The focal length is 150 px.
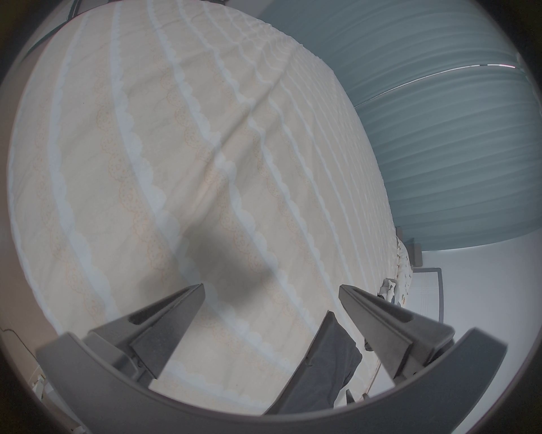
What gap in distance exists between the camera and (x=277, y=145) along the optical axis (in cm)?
20.4

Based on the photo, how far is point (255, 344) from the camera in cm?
13.9

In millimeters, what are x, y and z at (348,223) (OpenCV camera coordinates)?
(189, 15, 332)

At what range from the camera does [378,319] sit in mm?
49

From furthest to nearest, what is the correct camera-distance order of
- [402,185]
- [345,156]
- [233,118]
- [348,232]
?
[402,185], [345,156], [348,232], [233,118]

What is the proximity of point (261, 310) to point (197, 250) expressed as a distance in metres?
0.102

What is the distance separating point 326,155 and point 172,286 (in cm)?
35.5

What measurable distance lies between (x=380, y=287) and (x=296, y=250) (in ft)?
2.077

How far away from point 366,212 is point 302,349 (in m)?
0.459

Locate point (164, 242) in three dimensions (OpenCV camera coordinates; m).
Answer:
(-0.084, 0.020, 0.100)

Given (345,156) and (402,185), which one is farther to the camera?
(402,185)

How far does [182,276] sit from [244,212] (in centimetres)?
8.6

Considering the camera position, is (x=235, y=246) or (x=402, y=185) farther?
(x=402, y=185)

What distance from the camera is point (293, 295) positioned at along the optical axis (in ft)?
0.617

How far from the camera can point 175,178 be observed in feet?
0.364

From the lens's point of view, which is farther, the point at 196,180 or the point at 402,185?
the point at 402,185

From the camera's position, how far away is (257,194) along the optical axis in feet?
0.562

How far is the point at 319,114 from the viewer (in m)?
0.335

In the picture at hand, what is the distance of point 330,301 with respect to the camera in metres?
0.248

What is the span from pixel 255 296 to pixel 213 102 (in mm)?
235

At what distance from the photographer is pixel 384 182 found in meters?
1.191

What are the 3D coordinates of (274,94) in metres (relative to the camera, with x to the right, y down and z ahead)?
(0.007, -0.222, 0.219)

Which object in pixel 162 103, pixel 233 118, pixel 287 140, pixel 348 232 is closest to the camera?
pixel 162 103
